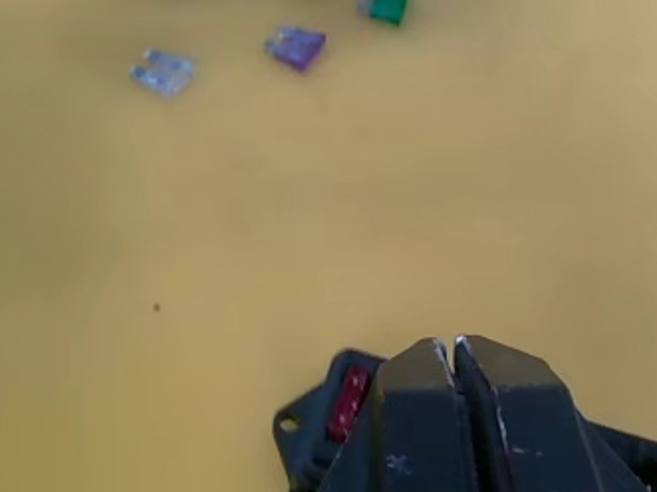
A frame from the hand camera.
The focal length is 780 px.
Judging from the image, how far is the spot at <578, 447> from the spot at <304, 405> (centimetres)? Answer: 13.7
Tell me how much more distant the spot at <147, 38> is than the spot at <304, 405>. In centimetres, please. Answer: 9.3
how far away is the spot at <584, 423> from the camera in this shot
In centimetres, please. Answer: 7.0
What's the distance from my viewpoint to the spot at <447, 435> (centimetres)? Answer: 6.8
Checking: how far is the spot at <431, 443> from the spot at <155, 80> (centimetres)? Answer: 23.7
